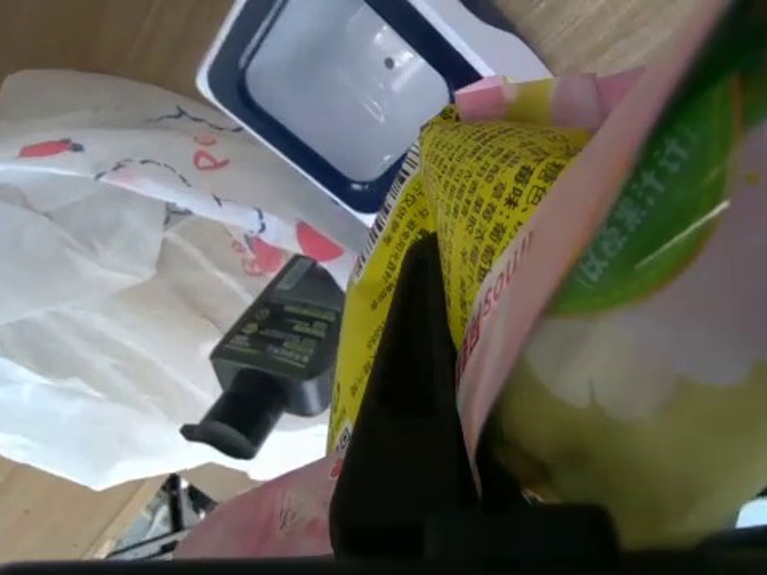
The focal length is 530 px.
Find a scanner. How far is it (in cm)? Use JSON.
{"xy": [345, 80], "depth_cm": 19.3}
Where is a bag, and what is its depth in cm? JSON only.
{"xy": [51, 288], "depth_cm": 34.2}
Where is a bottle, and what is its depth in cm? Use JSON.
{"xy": [274, 344], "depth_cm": 27.2}
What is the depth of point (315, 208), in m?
0.266
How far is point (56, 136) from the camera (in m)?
0.249
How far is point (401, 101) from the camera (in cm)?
19.3
